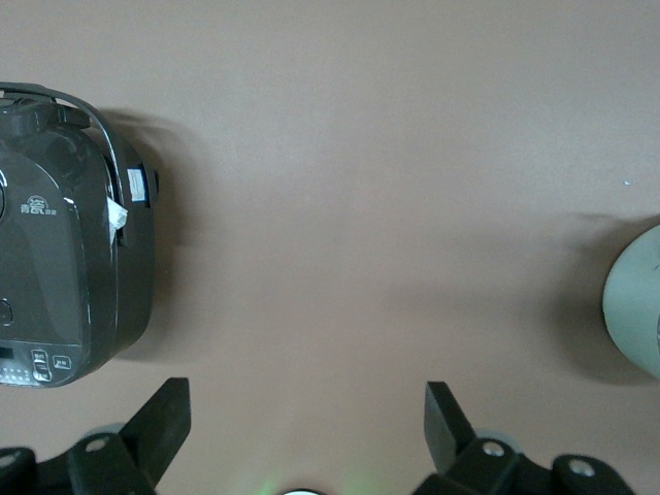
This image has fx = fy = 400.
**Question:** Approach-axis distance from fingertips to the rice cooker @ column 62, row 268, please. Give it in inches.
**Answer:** 12.4 in

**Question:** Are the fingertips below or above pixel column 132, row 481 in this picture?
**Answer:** Above

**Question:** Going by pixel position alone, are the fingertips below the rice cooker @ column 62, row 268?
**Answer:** Yes

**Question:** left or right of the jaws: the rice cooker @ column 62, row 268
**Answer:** Left

